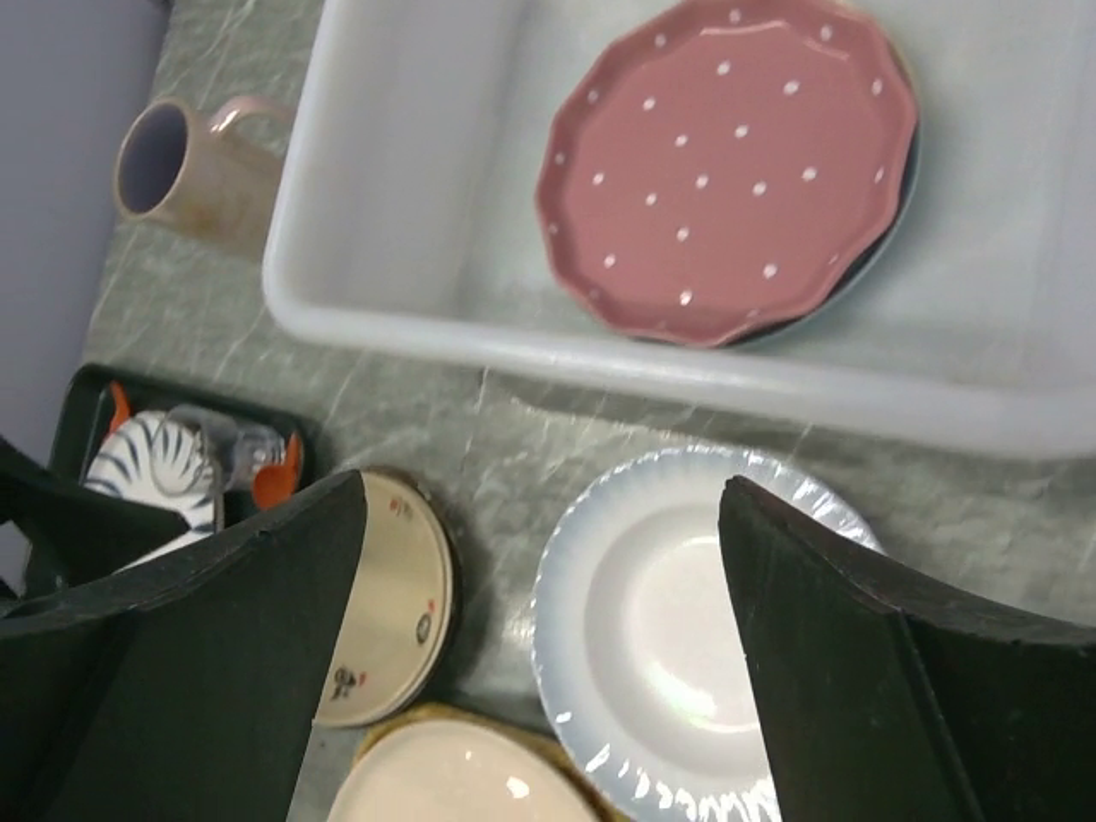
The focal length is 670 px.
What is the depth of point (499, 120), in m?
0.457
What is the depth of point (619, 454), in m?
0.385
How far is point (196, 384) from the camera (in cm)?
58.4
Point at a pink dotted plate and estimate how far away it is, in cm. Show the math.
Pixel: (728, 163)
Endpoints: (540, 173), (905, 173)
Size in the image = 905 - 540 = 365 px
Physical size: about 19.4 cm
Distance = focal length * physical size / size in the image = 670 * 19.4 / 365 = 35.6 cm
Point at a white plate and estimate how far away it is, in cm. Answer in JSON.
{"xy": [685, 636], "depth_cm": 34.2}
